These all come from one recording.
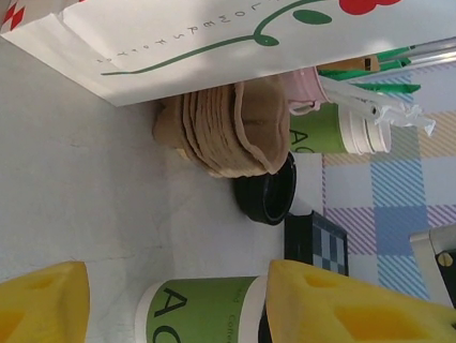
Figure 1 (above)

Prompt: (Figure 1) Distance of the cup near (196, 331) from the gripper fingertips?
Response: approx. 206 mm

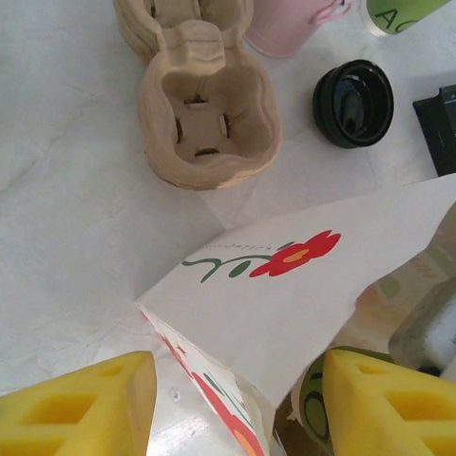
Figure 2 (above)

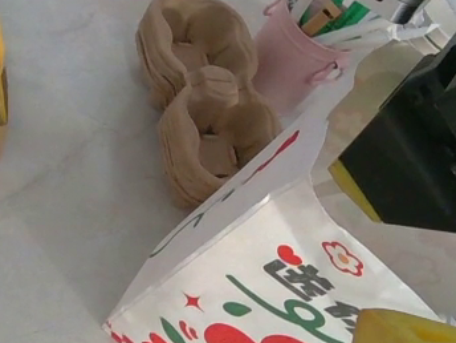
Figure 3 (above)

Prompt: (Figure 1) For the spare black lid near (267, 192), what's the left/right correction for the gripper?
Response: right by 114 mm

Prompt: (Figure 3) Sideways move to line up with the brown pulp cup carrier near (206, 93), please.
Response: right by 36 mm

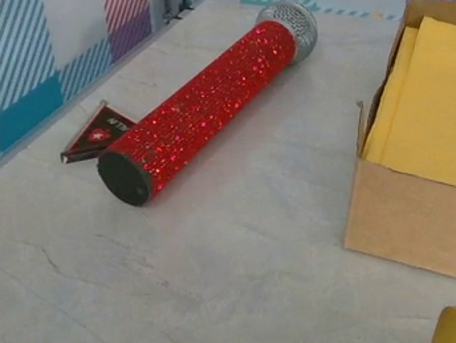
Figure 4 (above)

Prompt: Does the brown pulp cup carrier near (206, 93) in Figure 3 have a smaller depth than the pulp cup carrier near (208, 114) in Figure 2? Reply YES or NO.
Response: NO

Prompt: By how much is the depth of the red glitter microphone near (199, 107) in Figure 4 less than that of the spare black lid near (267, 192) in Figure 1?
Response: 184 mm

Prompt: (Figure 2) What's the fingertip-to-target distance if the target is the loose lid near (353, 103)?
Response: approx. 385 mm

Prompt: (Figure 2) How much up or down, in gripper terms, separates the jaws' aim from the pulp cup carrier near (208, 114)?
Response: up by 20 mm

